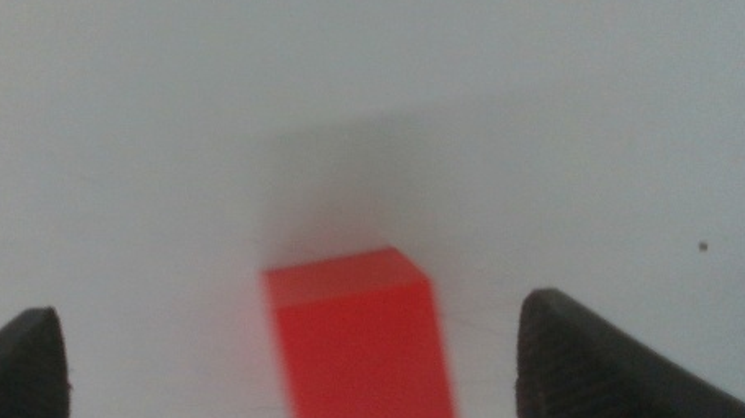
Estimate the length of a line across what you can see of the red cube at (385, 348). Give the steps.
Real span ≈ 4.4 cm
Edges: (283, 368), (442, 338)
Apparent span = √((442 - 283)² + (368 - 338)²) = 162 px
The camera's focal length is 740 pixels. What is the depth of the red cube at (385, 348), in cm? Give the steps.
Distance from the camera = focal length · real span / apparent span = 740 · 4.4 / 162 = 20.1 cm
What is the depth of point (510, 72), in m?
0.259
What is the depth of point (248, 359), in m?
0.259
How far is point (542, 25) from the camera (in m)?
0.259
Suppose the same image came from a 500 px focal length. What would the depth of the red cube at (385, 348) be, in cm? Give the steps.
Distance from the camera = focal length · real span / apparent span = 500 · 4.4 / 162 = 13.6 cm
